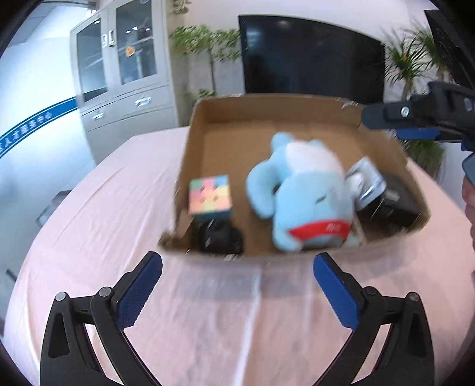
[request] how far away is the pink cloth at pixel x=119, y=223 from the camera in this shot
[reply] Around 32.3 cm.
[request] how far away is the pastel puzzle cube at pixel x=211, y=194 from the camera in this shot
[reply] Around 23.8 cm.
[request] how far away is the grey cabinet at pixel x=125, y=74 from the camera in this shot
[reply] Around 92.1 cm.
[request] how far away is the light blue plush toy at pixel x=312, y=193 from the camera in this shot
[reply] Around 20.0 cm.
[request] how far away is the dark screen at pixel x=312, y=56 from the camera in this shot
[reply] Around 83.5 cm.
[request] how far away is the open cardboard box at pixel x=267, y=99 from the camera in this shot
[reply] Around 36.2 cm.
